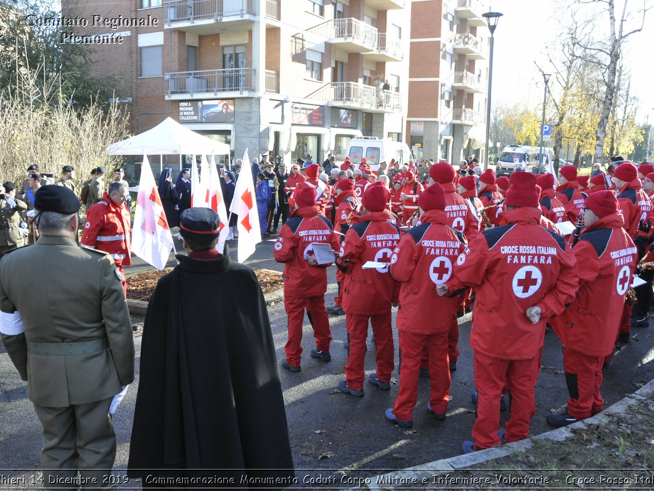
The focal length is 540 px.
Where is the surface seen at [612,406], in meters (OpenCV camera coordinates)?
(2.60, 1.47, 4.87)

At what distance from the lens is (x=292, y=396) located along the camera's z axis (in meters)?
5.61

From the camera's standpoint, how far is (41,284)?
129 inches

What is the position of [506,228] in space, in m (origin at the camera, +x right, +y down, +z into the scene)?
(1.41, -0.14, 4.21)

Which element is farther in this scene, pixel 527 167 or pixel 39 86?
pixel 527 167

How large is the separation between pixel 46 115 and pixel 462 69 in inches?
1633

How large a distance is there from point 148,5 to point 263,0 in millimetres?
7320

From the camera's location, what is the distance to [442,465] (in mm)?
3806

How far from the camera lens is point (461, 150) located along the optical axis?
50836 mm

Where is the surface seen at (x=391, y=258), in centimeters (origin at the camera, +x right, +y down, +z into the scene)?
(63, 13, 524)

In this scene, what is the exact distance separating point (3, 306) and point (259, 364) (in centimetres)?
167

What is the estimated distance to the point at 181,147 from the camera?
1511 centimetres

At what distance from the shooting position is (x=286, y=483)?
126 inches

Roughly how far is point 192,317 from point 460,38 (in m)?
50.9

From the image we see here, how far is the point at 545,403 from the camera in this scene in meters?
5.55

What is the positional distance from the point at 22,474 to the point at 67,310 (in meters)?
1.74

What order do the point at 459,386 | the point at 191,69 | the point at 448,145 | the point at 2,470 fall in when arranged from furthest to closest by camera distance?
the point at 448,145
the point at 191,69
the point at 459,386
the point at 2,470

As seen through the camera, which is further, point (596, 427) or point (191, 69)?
point (191, 69)

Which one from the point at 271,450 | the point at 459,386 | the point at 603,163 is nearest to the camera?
the point at 271,450

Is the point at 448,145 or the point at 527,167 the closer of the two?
the point at 527,167

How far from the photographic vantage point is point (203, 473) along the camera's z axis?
9.84 feet

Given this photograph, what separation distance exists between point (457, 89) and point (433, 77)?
595 centimetres

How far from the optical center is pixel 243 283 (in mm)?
3131
